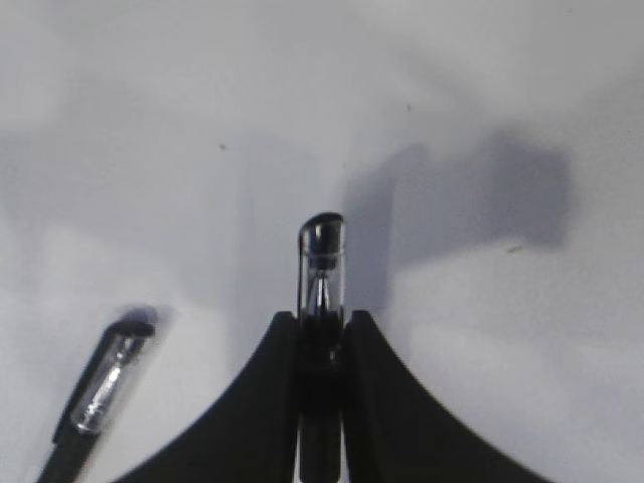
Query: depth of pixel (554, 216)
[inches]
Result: Looks like 5.1 in.
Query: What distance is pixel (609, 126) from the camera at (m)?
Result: The camera is 0.124 m from pixel (609, 126).
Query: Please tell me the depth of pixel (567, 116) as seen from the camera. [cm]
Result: Looks like 12.4 cm.
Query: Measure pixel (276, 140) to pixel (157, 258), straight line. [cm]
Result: approx 4.8 cm
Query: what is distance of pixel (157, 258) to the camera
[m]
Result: Approximately 0.141 m.
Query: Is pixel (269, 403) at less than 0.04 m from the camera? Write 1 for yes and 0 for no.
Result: 0
